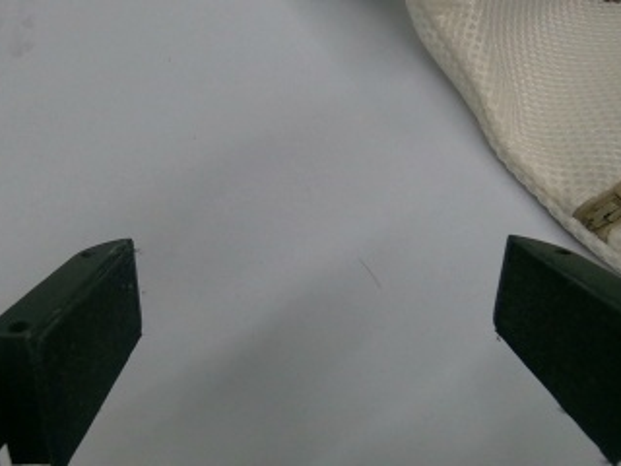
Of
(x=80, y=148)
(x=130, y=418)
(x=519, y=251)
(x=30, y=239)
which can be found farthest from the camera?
(x=80, y=148)

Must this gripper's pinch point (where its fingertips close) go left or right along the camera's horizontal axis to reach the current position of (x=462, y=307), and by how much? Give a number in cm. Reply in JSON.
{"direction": "right", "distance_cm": 5.2}

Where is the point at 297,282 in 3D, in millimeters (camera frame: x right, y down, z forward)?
(-5, 18, 151)

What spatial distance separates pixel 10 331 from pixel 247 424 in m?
0.09

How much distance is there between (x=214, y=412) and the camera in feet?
0.43

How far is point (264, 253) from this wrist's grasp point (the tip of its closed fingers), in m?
0.05

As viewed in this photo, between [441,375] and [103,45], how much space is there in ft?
0.72

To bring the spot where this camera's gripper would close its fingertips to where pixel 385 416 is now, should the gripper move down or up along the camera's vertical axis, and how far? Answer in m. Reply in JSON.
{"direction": "down", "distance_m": 0.049}

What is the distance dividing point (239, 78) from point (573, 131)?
145 millimetres

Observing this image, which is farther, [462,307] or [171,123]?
[171,123]

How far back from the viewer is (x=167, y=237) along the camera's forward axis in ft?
0.52

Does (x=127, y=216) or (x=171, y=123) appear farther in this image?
(x=171, y=123)

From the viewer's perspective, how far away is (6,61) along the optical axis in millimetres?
206

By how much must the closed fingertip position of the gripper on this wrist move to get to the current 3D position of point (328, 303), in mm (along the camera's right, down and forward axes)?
(7, 17, 34)

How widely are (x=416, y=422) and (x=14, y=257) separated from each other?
15.8cm

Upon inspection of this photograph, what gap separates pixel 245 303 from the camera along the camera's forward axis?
0.485 ft

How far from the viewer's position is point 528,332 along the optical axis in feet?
0.30

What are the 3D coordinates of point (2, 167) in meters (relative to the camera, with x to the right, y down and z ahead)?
(-0.137, -0.029, 0.175)

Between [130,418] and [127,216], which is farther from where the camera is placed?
[127,216]

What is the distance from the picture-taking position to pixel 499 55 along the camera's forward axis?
194mm

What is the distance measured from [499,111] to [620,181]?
5.1cm

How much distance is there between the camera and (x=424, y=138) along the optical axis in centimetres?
18.2

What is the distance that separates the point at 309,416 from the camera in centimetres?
13.1

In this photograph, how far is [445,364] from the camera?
0.458 feet

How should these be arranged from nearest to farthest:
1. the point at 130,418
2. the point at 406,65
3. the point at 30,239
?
the point at 130,418
the point at 30,239
the point at 406,65

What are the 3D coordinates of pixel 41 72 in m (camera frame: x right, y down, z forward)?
(-0.137, -0.082, 0.202)

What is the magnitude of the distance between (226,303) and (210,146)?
72 millimetres
